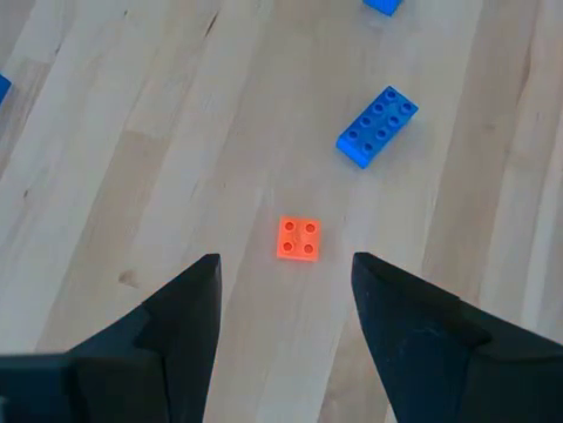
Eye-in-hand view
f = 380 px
> The point at (x=382, y=61) and the point at (x=217, y=216): distance in centimeters? A rough figure will do.
21
> Estimate the distance from the camera to the point at (x=312, y=293). (Unit: centimeters) A rough figure will do.
31
> Estimate depth: the point at (x=217, y=216). (Unit: centimeters) A rough figure will do.
32
> distance camera the point at (x=245, y=20)
(Unit: centimeters) A rough figure will do.
36
